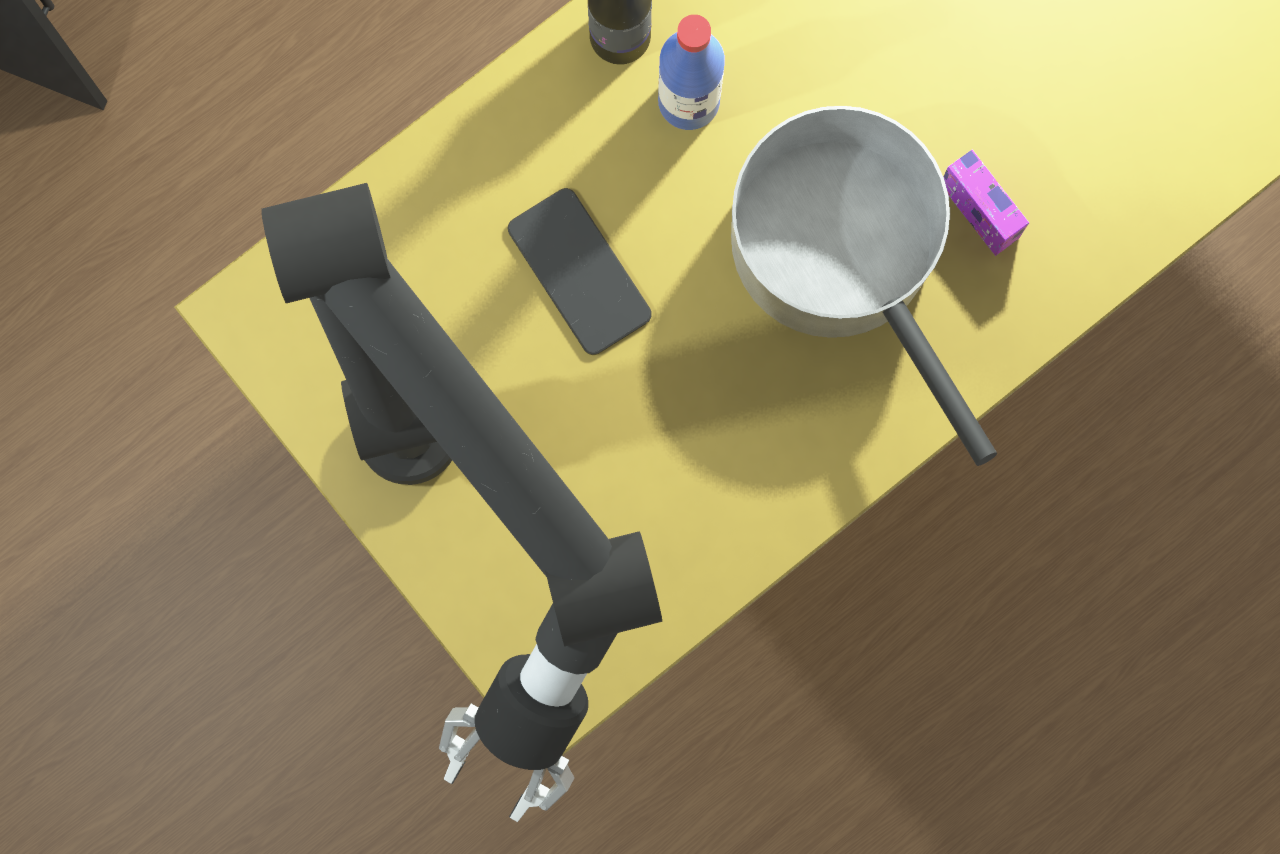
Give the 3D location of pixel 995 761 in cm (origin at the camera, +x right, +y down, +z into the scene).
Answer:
(45.0, 42.3, 344.5)

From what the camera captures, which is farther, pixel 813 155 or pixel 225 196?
pixel 225 196

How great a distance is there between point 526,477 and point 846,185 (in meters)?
0.660

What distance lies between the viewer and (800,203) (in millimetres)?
2617

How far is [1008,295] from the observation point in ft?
8.556

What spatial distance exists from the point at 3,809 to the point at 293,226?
65.40 inches

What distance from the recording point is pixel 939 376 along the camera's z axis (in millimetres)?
2465

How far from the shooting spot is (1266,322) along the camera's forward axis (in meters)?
3.528

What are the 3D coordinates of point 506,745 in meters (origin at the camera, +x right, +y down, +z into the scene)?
(-0.109, 0.259, 2.217)

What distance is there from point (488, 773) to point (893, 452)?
3.427 ft

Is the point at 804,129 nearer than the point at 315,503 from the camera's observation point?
Yes

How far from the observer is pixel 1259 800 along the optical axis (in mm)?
3439

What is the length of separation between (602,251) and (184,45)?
1.174 m

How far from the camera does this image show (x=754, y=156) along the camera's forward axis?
99.41 inches

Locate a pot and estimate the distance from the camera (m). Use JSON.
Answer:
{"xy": [847, 236], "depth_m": 2.612}

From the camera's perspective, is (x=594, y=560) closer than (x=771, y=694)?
Yes

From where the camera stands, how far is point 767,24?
2647 millimetres

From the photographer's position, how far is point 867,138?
2593mm

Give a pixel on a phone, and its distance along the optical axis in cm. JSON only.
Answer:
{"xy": [579, 271], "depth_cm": 260.2}
